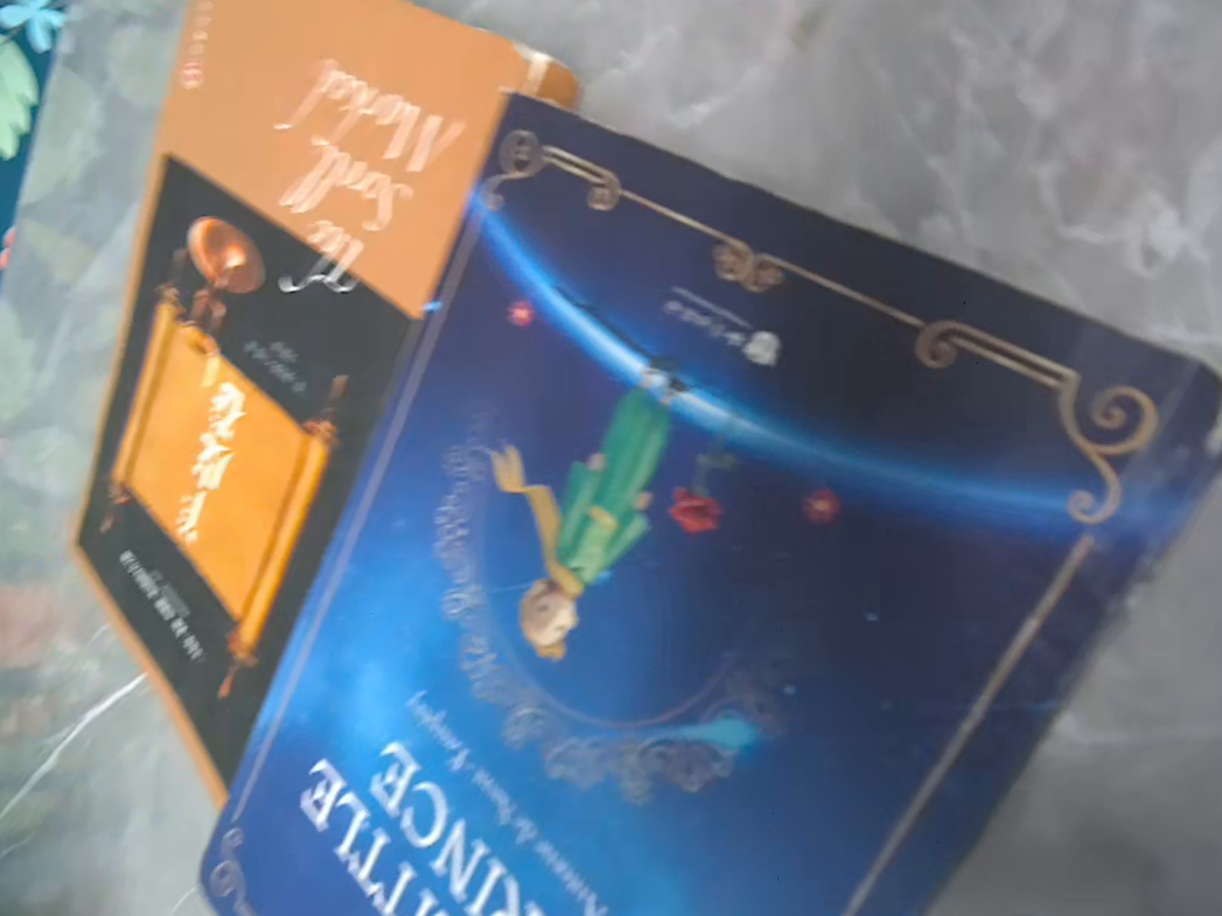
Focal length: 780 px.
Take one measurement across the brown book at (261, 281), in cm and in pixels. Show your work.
Actual span ~ 21.6 cm
Edge pixels: (103, 595), (402, 1)
Span in the image = sqrt((402 - 103)**2 + (595 - 1)**2) = 665 px
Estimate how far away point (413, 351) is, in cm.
19.3
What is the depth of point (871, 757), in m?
0.126
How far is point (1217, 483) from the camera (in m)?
0.107
